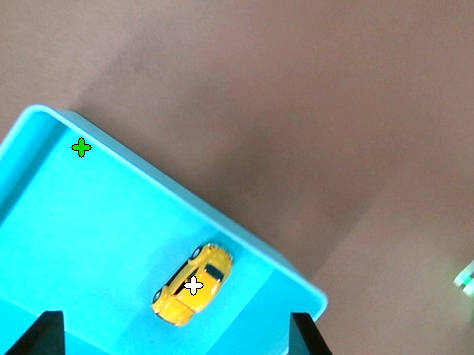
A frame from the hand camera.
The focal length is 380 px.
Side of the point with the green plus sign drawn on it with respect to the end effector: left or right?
left
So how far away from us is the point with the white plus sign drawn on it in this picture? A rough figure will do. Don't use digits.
forty-one centimetres
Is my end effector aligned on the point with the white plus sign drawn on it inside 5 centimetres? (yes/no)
no
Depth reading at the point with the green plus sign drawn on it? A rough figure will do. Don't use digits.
forty centimetres
